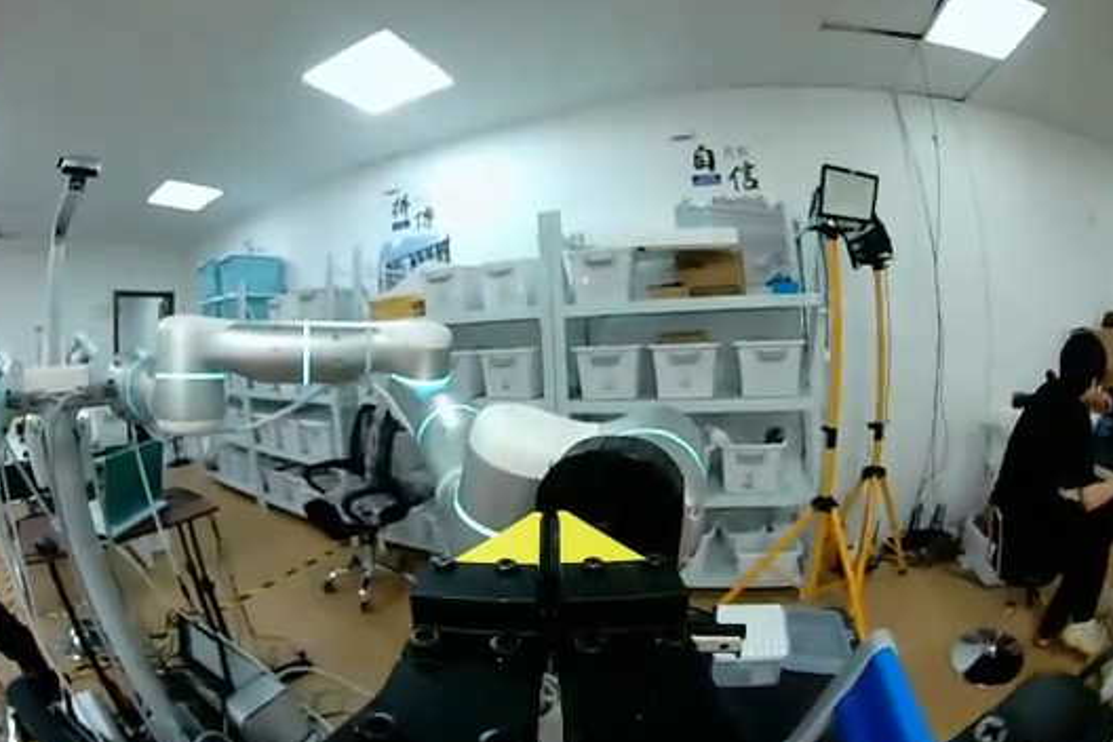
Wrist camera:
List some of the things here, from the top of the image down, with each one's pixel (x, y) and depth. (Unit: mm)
cardboard box: [707, 270]; 1925 mm
blue plastic bin: [239, 272]; 2834 mm
blue plastic bin: [207, 272]; 2917 mm
white storage bin: [595, 275]; 1878 mm
white storage bin: [504, 285]; 2058 mm
white storage bin: [447, 291]; 2138 mm
cardboard box: [397, 306]; 2295 mm
white storage bin: [772, 367]; 1633 mm
white storage bin: [466, 367]; 2115 mm
white storage bin: [681, 369]; 1765 mm
white storage bin: [606, 372]; 1868 mm
white storage bin: [506, 372]; 2031 mm
white storage bin: [315, 437]; 2544 mm
white storage bin: [747, 469]; 1684 mm
yellow tripod: [873, 485]; 1496 mm
black office chair: [359, 496]; 1717 mm

